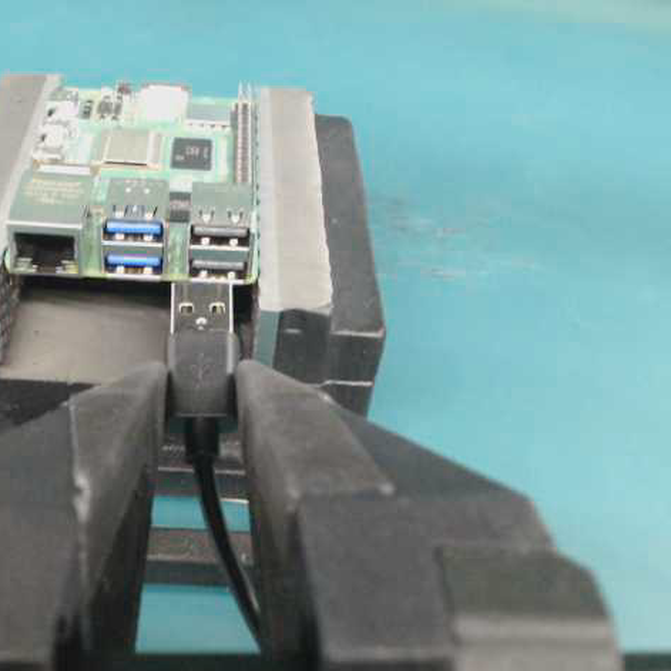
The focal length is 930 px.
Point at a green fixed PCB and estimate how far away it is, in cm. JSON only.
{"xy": [137, 188], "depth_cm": 20.1}
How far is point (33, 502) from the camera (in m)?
0.084
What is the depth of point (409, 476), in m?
0.091
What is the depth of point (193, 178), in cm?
23.2
